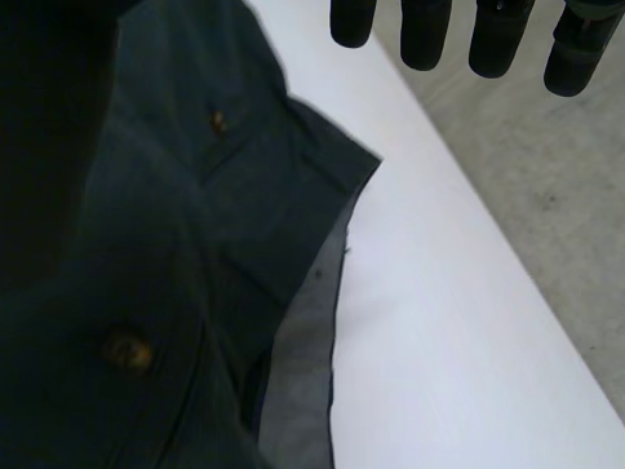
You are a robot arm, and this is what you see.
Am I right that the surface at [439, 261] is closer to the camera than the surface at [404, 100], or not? yep
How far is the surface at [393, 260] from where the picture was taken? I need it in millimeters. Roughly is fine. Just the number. 466
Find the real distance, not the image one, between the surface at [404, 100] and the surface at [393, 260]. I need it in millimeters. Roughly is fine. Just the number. 319
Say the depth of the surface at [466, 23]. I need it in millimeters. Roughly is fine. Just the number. 677
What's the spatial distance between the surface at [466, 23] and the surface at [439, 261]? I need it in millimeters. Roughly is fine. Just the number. 353
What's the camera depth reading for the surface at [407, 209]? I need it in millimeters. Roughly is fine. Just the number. 536
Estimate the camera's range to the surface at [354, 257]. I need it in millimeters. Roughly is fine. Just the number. 431
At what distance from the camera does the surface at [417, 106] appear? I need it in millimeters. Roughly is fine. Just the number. 725
